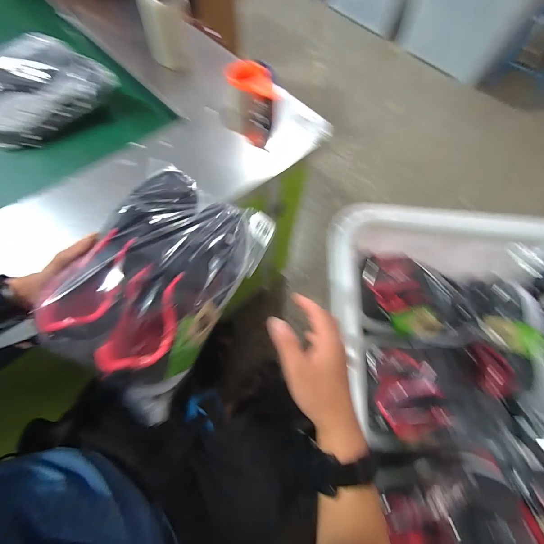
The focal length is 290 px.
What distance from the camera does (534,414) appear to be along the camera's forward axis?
0.53 m

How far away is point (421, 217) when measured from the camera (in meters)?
0.62

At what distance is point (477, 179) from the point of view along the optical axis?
5.825ft

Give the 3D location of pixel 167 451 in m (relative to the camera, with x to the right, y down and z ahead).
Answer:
(-0.162, 0.278, 0.442)

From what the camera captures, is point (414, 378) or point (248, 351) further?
point (248, 351)

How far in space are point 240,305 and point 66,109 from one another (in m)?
0.78

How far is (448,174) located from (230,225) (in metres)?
1.85

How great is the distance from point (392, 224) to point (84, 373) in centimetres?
67.5

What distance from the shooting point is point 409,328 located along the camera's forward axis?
0.59 meters

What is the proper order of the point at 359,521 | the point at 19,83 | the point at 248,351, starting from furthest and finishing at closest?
the point at 248,351 → the point at 19,83 → the point at 359,521

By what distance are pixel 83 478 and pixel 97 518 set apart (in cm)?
5.5

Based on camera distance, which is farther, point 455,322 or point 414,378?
point 455,322

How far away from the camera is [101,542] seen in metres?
0.28

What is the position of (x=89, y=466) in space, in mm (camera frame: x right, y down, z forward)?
(-225, 240, 353)

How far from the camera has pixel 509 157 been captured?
1.84 m

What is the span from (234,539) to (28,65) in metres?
0.96

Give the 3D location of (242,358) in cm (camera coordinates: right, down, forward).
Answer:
(-11.1, 32.2, 106.0)

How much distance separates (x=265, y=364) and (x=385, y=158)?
1446mm

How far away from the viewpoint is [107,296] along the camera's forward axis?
316mm

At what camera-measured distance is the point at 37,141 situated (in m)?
0.63

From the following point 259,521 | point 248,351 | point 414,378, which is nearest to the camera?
point 259,521

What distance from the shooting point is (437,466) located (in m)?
0.50

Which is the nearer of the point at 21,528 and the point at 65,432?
the point at 21,528
